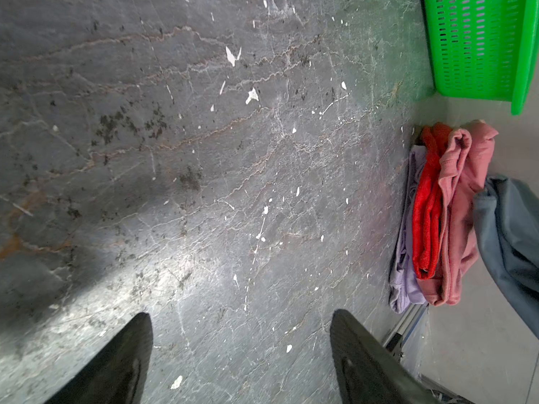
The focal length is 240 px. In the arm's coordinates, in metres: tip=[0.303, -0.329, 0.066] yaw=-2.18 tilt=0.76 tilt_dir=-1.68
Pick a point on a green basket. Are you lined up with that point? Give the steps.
Green basket: at (485, 23)
Going straight down, the gripper lands at: (179, 280)
Gap right in the image ≈ 0.348 m
Gap up in the image ≈ 0.204 m
Image right, in the arm's axes = (cos(yaw), sin(yaw)) = (cos(-2.18), sin(-2.18)) = (-0.572, -0.820)
Image up, in the arm's axes = (-sin(yaw), cos(yaw)) = (0.820, -0.572)
Move = gap right * image right + gap up * image up = 0.348 * (-0.572, -0.820) + 0.204 * (0.820, -0.572) = (-0.032, -0.402) m
Target = tip + move = (0.303, -0.329) + (-0.032, -0.402) = (0.271, -0.731) m
Length of the move = sqrt((-0.032)^2 + (-0.402)^2) = 0.403 m
Lined up (within 0.02 m)? 0.403 >= 0.02, so no
